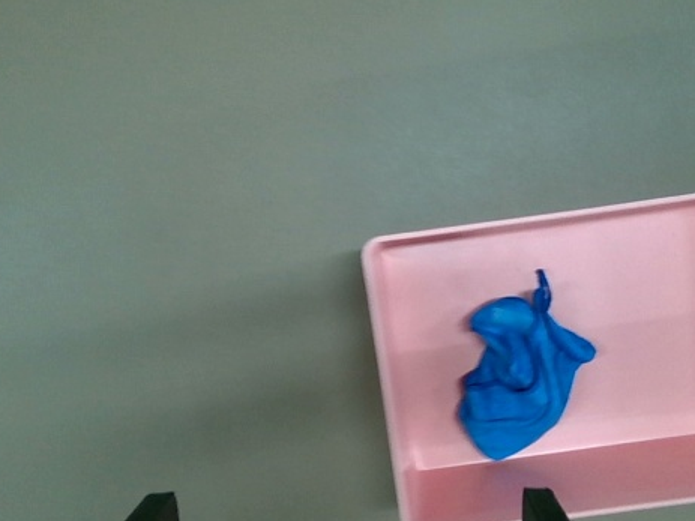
Question: Find the distance between pixel 267,123 and the camera. Use cm.
Answer: 52.5 centimetres

Question: Find the distance between pixel 294,258 and the camera. Use cm.
Answer: 53.3 centimetres

Question: Find the distance between pixel 221,472 and the camera. Use cm.
Answer: 55.7 centimetres

Question: Find the distance between pixel 323,394 and the camera. Use cm.
Answer: 54.3 centimetres

Question: Find the distance between pixel 38,448 and the camera. Use cm.
Answer: 57.0 centimetres

Question: Find the distance between pixel 535,496 and the camera. Use cm.
Answer: 13.6 centimetres

Question: Can you tell how far pixel 314,485 is from the camera in cm?
Answer: 55.1 centimetres

Question: If I drew a straight line from pixel 267,123 to pixel 38,448, how long would it be in cm?
Answer: 38.1 centimetres

